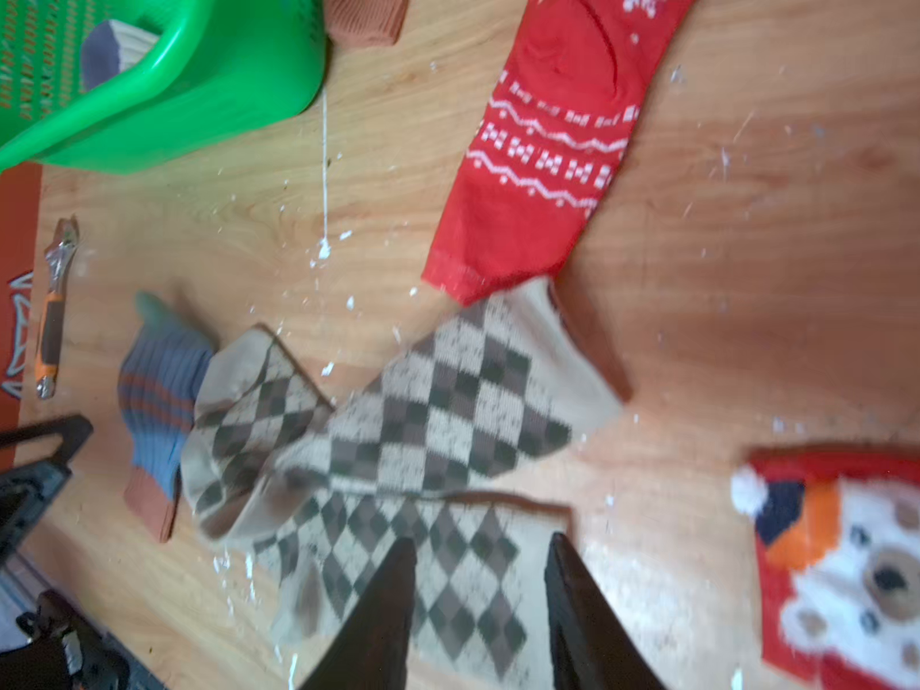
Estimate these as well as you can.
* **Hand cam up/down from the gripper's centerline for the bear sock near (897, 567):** down
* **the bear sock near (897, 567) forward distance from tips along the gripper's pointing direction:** 2 centimetres
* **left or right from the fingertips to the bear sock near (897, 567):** right
